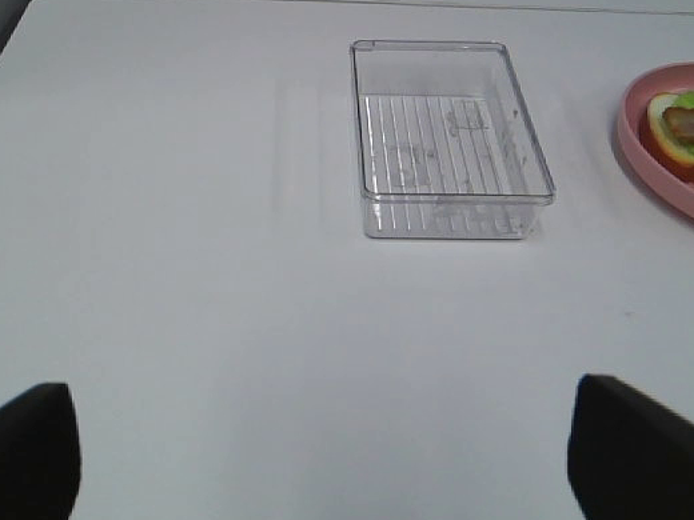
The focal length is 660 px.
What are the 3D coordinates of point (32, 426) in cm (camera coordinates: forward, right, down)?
(10.1, -4.8, 2.6)

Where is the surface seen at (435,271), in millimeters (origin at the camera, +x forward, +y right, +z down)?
(469, 63, 8)

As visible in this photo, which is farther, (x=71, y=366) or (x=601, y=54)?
(x=601, y=54)

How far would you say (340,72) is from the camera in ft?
2.022

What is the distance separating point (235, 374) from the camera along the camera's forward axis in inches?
15.87

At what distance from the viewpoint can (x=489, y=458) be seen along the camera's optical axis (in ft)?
1.248

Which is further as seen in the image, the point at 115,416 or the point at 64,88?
the point at 64,88

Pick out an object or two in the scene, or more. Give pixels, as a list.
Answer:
- clear tray (454, 142)

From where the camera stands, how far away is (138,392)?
1.281 feet

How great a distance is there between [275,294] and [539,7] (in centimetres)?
47.2

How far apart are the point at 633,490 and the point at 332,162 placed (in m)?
0.451

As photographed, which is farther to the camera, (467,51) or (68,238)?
(467,51)

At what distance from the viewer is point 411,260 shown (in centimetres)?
47.4

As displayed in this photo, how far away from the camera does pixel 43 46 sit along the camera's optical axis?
0.610m

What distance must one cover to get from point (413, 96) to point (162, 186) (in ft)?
0.794

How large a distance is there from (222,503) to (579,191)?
1.180 ft

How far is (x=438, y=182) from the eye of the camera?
1.736 ft

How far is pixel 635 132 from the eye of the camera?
1.854ft
